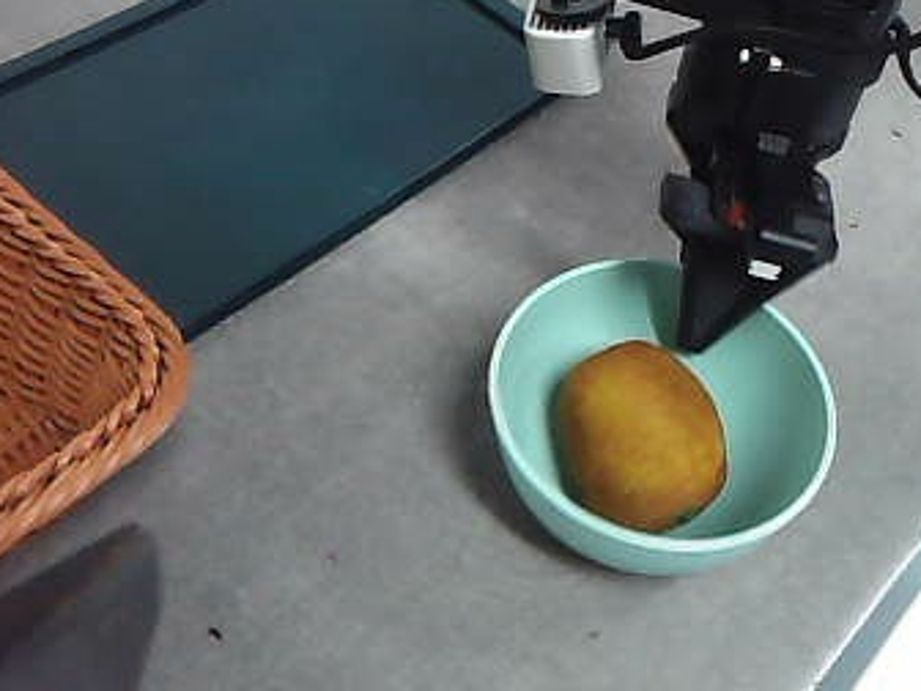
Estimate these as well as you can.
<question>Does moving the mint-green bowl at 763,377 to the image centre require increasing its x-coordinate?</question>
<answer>No.</answer>
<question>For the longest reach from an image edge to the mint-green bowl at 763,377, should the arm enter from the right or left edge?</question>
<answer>Left.</answer>
